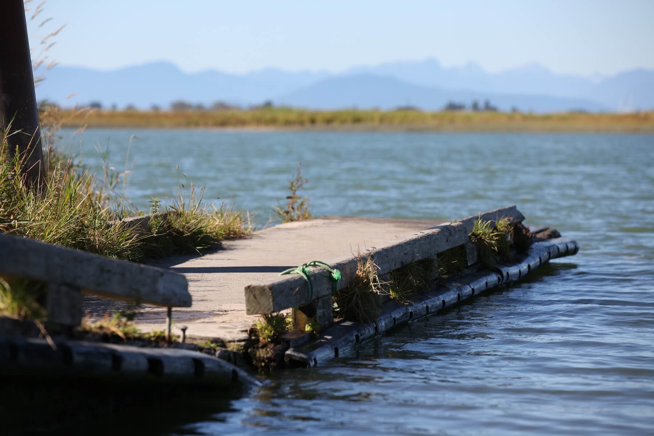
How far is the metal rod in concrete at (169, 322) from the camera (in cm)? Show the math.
Opposite edges: (169, 306), (168, 342)
Physical size ≈ 24.4 cm
Apparent size = √((169 - 168)² + (342 - 306)²) = 36 px
Focal length ≈ 1580 px
Depth = focal length · physical size / apparent size = 1580 · 24.4 / 36 = 1070.9 cm
